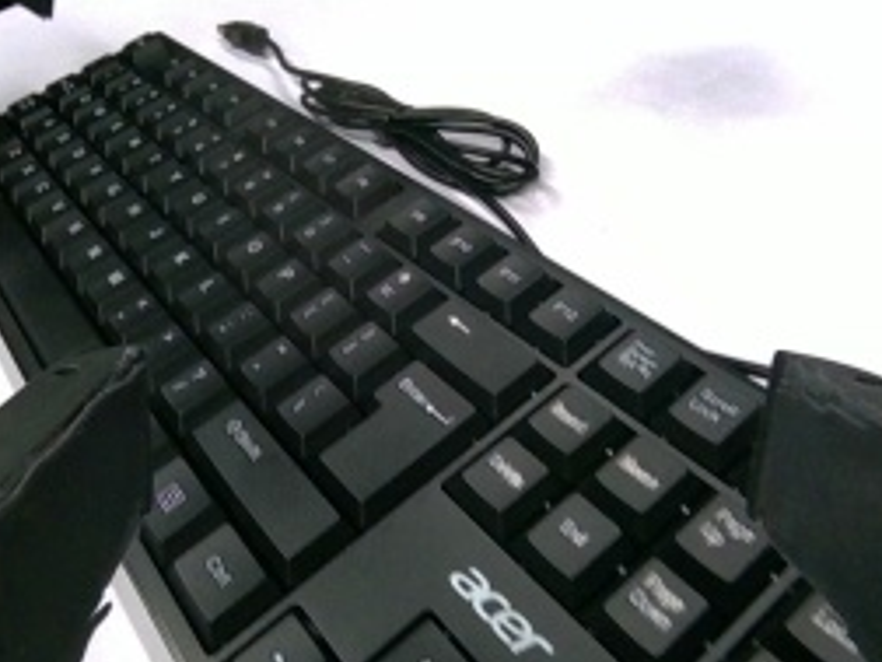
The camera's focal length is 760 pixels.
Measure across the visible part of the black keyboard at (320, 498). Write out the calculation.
True size ≈ 13.1 cm
Endpoints: (140, 595), (653, 322)
Size in pixels = sqrt((653 - 140)^2 + (595 - 322)^2) = 581 px
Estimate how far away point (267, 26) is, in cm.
39.4
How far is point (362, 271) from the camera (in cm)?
21.0
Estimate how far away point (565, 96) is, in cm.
29.4
